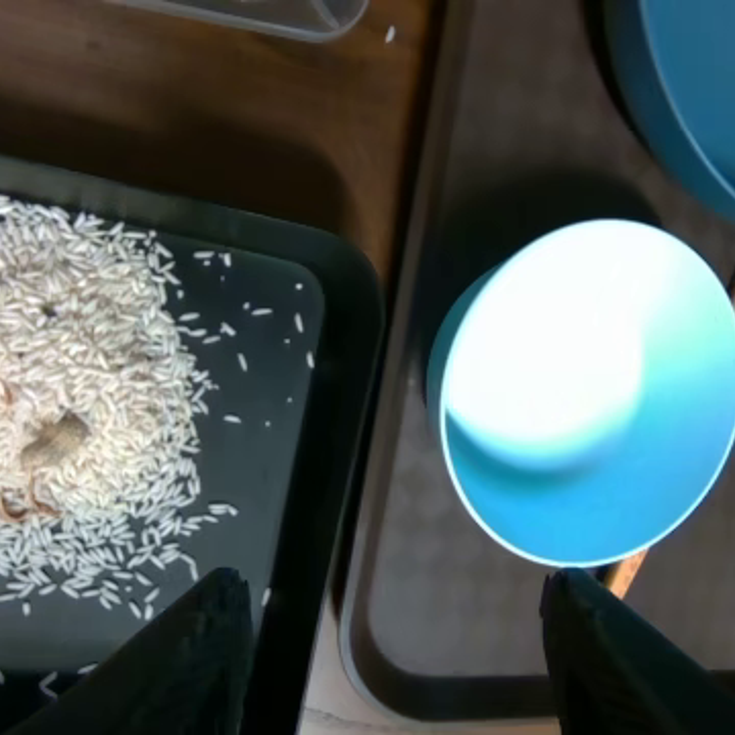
**Question:** What's the distance between the gripper's fingertips and the small light blue bowl at (584, 493), in centimetres? Answer in JSON.
**Answer:** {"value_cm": 18.4}

